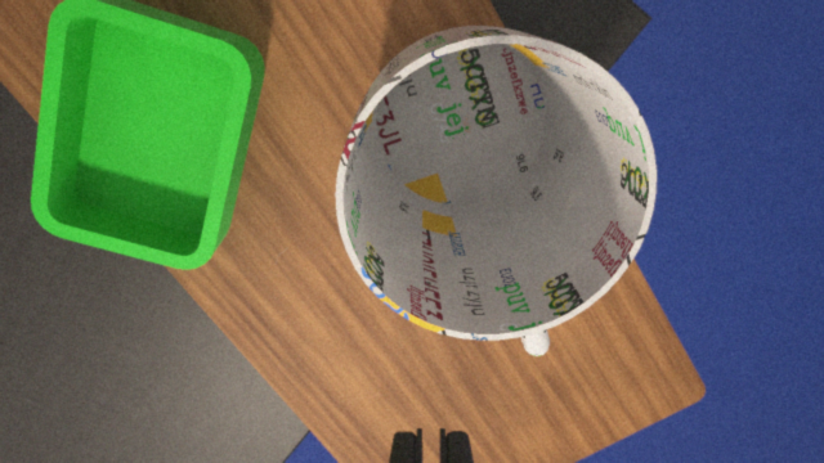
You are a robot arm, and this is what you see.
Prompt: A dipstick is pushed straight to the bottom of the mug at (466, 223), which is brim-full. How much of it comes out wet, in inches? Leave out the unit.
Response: 4.4

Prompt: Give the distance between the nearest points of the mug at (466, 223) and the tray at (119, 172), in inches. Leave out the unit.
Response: 1.9

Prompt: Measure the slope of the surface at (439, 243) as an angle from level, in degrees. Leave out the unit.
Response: 86

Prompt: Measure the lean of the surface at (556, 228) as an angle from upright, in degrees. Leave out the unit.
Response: 3

